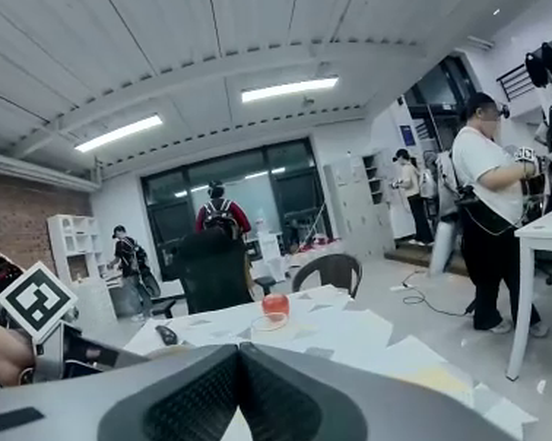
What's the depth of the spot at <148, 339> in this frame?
0.545 m
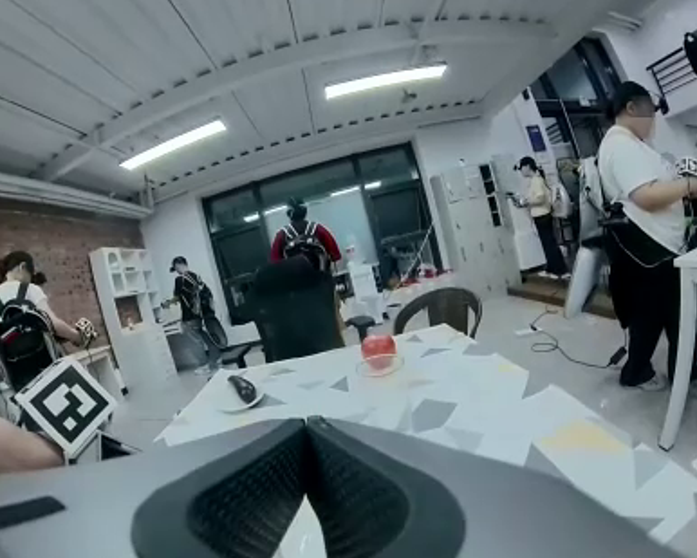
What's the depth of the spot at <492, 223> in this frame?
3.533 m
